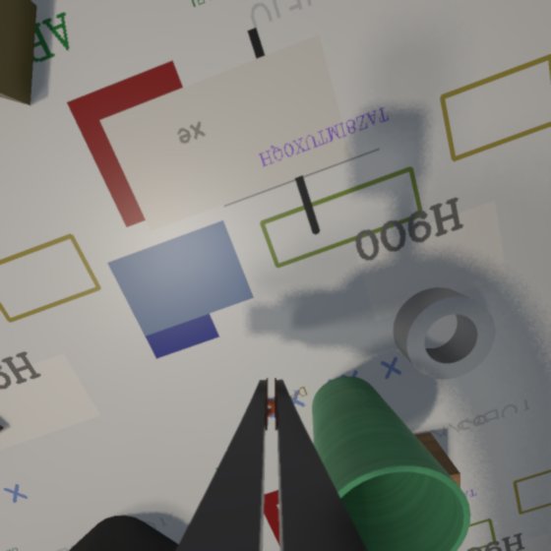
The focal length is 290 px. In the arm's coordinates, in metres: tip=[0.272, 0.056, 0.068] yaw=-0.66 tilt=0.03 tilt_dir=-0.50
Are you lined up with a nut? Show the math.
Nut: pixel (272, 408)
Where the gripper would land: (269, 339)
Gap right in the picture ≈ 0.001 m
Gap up in the picture ≈ -0.051 m
Picture right, in the arm's axes = (cos(yaw), sin(yaw)) = (cos(-0.66), sin(-0.66)) = (0.790, -0.613)
Picture up, in the arm's axes = (-sin(yaw), cos(yaw)) = (0.613, 0.790)
Move = gap right · picture right + gap up · picture up = 0.001 · (0.790, -0.613) + (-0.051) · (0.613, 0.790) = (-0.030, -0.041) m
Goal = tip + move = (0.272, 0.056) + (-0.030, -0.041) = (0.242, 0.015) m
Distance to move = √((-0.030)² + (-0.041)²) = 0.051 m
Lined up (within 0.02 m)? 0.051 ≥ 0.02, so no
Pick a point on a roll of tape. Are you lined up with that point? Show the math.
Roll of tape: pixel (460, 344)
Where the gripper would land: (269, 339)
Gap right in the picture ≈ 0.121 m
Gap up in the picture ≈ -0.001 m
Picture right, in the arm's axes = (cos(yaw), sin(yaw)) = (cos(-0.66), sin(-0.66)) = (0.790, -0.613)
Picture up, in the arm's axes = (-sin(yaw), cos(yaw)) = (0.613, 0.790)
Move = gap right · picture right + gap up · picture up = 0.121 · (0.790, -0.613) + (-0.001) · (0.613, 0.790) = (0.095, -0.075) m
Goal = tip + move = (0.272, 0.056) + (0.095, -0.075) = (0.367, -0.019) m
Distance to move = √(0.095² + (-0.075)²) = 0.121 m
Lined up (within 0.02 m)? 0.121 ≥ 0.02, so no
